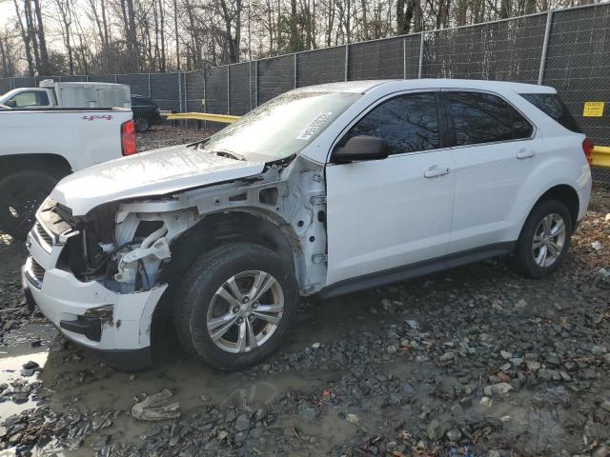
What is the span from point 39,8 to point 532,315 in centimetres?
4350

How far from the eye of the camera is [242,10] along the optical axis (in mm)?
26750

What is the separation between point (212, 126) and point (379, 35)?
24.2 feet

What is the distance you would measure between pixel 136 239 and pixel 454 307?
262 centimetres

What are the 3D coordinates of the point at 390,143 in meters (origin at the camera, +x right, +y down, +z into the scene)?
(0.62, -0.62, 3.55)

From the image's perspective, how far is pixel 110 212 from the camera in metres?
2.92

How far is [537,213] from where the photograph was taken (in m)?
4.42

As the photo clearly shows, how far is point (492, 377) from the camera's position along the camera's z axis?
309 cm

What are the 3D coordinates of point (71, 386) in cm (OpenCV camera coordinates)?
(-143, 96, 297)

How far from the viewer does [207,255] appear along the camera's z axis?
2955mm

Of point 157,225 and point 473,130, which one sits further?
point 473,130

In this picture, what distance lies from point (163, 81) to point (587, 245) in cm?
2169

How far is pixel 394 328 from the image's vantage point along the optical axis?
3691mm

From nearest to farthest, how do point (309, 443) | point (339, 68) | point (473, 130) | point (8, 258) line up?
point (309, 443)
point (473, 130)
point (8, 258)
point (339, 68)

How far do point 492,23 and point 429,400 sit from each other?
756 cm

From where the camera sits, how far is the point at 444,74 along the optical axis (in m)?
9.36

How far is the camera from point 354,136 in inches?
132

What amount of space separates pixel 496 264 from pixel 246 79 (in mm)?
13320

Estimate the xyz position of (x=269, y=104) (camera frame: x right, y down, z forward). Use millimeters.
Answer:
(-325, -1130, 4414)

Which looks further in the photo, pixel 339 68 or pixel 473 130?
pixel 339 68

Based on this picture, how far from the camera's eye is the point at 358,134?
3436mm

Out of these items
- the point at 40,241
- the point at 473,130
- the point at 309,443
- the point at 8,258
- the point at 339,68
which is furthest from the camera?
the point at 339,68
